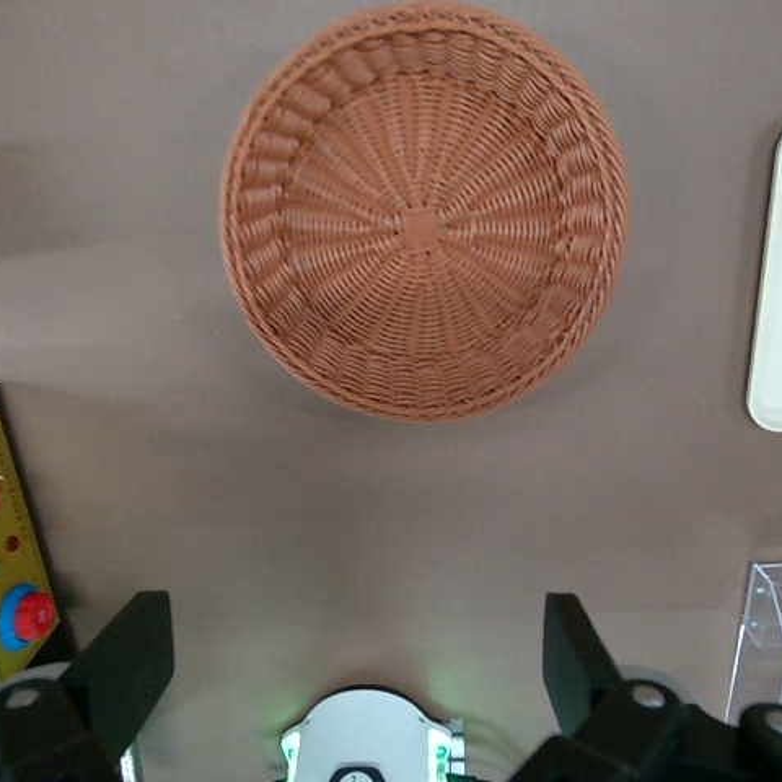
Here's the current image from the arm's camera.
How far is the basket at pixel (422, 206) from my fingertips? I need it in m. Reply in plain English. About 0.381 metres straight-line.
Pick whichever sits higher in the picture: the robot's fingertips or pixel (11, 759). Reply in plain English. In the picture, the robot's fingertips appear higher than pixel (11, 759).
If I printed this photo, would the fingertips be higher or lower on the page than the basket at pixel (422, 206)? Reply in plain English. In the photo, the fingertips appear lower than the basket at pixel (422, 206).
